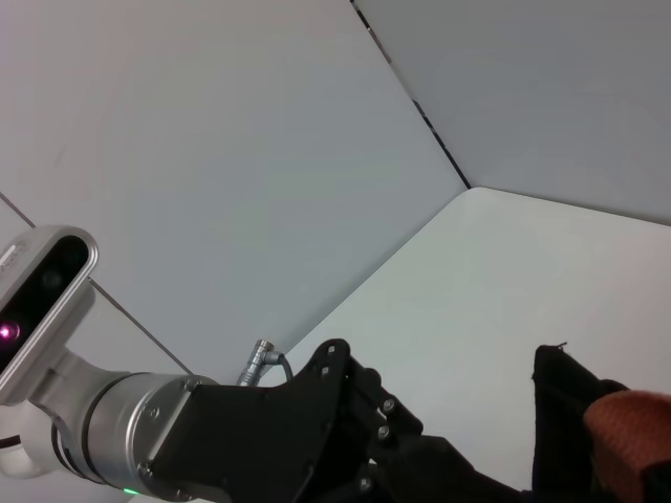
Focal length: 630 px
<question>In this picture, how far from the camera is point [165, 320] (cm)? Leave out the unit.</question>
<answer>70.6</answer>
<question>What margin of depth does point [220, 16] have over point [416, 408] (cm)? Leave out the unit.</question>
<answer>10.4</answer>
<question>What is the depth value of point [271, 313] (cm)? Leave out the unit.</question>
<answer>75.5</answer>
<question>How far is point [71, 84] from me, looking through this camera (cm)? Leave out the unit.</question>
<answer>61.1</answer>
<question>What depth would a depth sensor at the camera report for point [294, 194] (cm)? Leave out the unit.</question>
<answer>72.9</answer>
